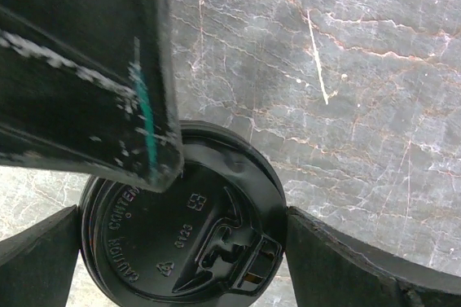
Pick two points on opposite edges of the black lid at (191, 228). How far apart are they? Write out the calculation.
Real size ≈ 8.3 cm
Edges: (98, 286), (276, 177)
Apparent size = √((276 − 98)² + (286 − 177)²) = 209 px
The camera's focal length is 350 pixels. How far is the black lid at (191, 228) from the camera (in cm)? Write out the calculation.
Depth = focal length × real size ÷ apparent size = 350 × 8.3 ÷ 209 = 13.9 cm
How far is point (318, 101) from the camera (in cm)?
26.1
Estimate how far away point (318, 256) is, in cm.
10.8
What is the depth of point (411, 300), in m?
0.064
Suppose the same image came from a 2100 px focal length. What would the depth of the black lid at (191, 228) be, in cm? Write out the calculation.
Depth = focal length × real size ÷ apparent size = 2100 × 8.3 ÷ 209 = 83.4 cm
